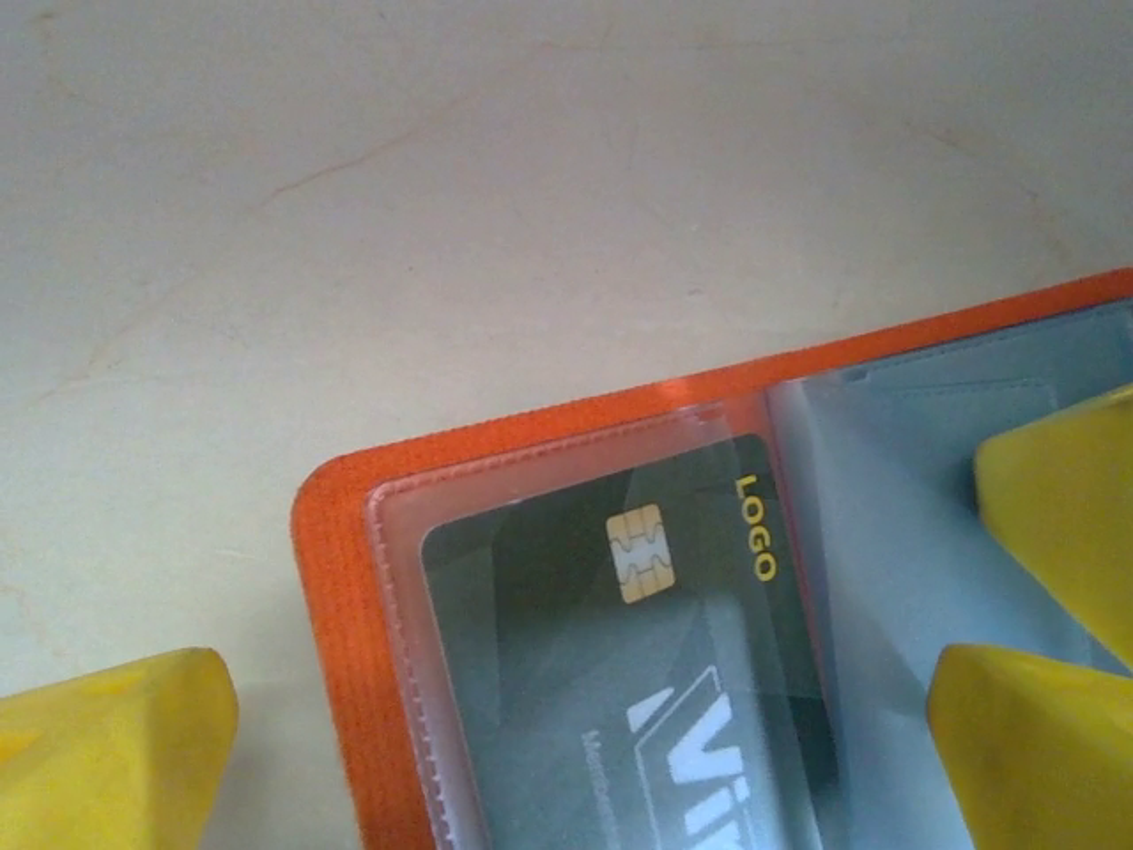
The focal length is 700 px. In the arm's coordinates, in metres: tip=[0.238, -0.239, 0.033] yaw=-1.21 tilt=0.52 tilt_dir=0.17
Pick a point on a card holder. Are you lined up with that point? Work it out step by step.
Card holder: pixel (337, 587)
Where the gripper would land: (579, 683)
Gap right in the image ≈ -0.029 m
Gap up in the image ≈ 0.015 m
Image right, in the arm's axes = (cos(yaw), sin(yaw)) = (cos(-1.21), sin(-1.21)) = (0.353, -0.936)
Image up, in the arm's axes = (-sin(yaw), cos(yaw)) = (0.936, 0.353)
Move = gap right × image right + gap up × image up = -0.029 × (0.353, -0.936) + 0.015 × (0.936, 0.353) = (0.004, 0.032) m
New position = tip + move = (0.238, -0.239) + (0.004, 0.032) = (0.242, -0.207) m
Distance to move = √(0.004² + 0.032²) = 0.032 m
Lined up (within 0.02 m)? 0.032 ≥ 0.02, so no
